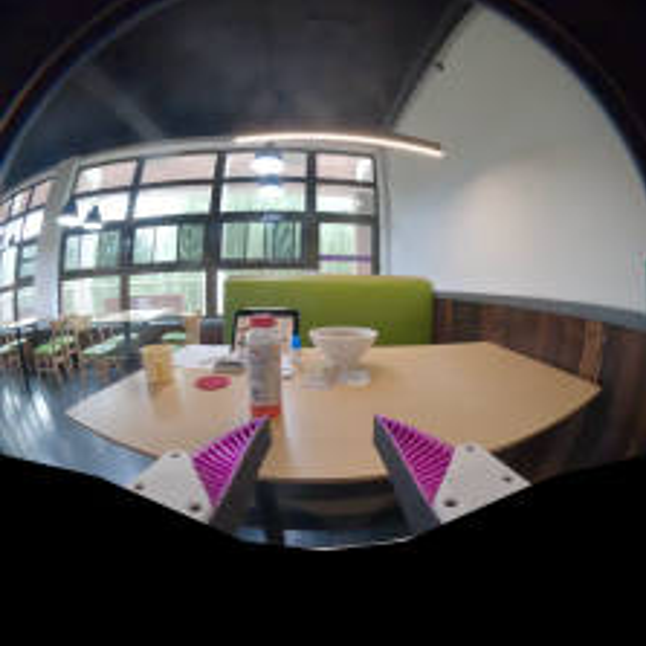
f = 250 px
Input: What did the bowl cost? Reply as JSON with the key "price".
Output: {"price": "can't tell from the photo"}
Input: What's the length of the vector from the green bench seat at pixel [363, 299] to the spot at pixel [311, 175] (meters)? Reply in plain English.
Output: The estimated distance from the spot at pixel [311, 175] to the green bench seat at pixel [363, 299] is 2.53 m.
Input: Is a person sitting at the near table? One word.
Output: No
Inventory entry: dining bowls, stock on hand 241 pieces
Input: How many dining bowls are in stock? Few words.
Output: 241 pieces
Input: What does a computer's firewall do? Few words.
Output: Filters network traffic
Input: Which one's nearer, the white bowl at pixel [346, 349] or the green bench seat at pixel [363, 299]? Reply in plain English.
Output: Weighing the white bowl at pixel [346, 349] against the green bench seat at pixel [363, 299] for camera distance, the nearer is the white bowl.
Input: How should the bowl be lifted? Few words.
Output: Keep it level, grip gently
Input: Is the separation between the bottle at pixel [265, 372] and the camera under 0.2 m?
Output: No
